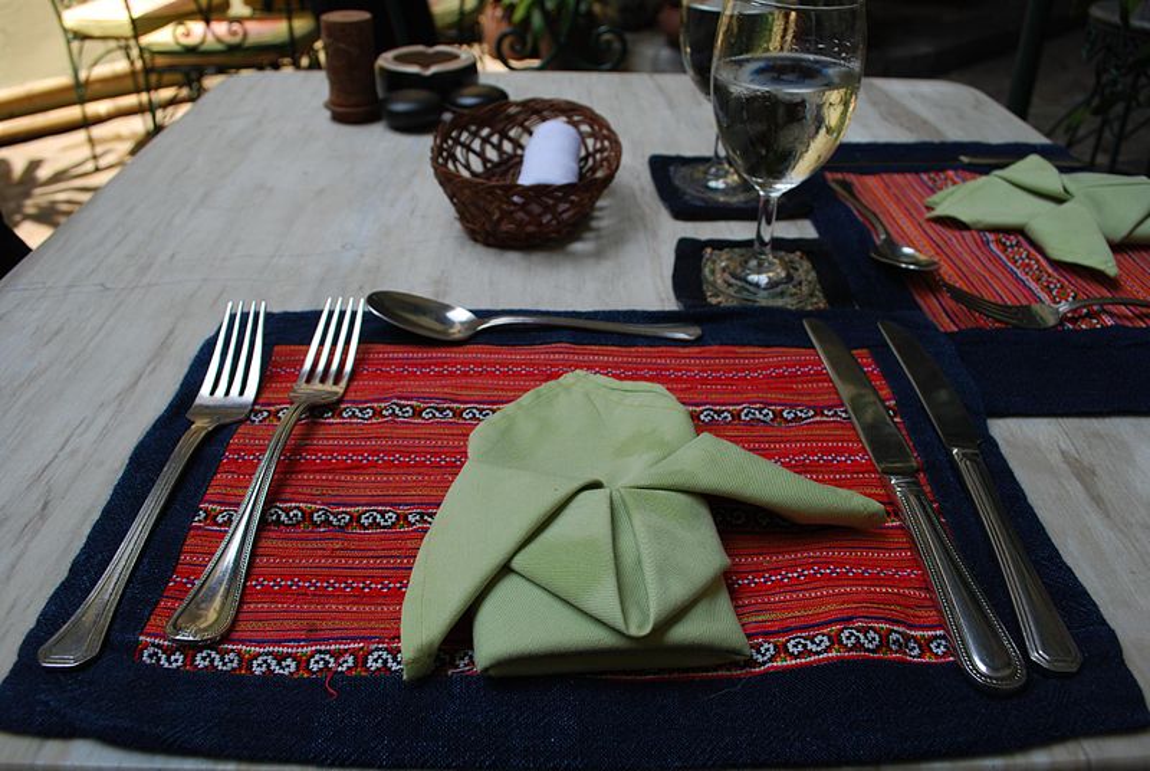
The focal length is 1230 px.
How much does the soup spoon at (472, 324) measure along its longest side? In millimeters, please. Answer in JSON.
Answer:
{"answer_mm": 195}
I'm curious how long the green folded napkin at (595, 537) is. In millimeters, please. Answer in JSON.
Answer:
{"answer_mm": 198}
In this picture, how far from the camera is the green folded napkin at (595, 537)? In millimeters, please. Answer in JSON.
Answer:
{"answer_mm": 507}
